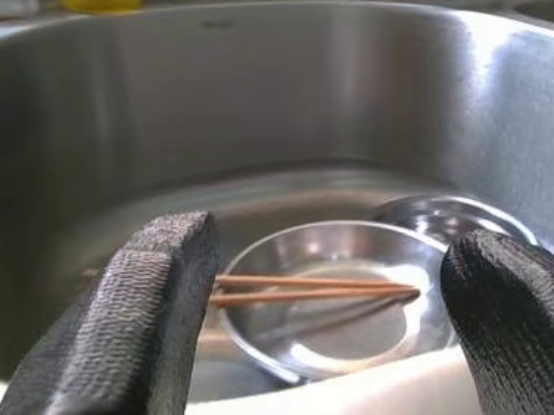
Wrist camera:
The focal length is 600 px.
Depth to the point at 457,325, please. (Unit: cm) 10.2 cm
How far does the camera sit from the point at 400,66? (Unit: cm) 56.5 cm
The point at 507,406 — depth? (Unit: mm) 80 mm
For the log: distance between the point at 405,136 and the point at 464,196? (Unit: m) 0.082 m
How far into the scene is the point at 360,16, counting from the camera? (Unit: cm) 56.2 cm
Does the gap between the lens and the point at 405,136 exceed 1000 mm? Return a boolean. false
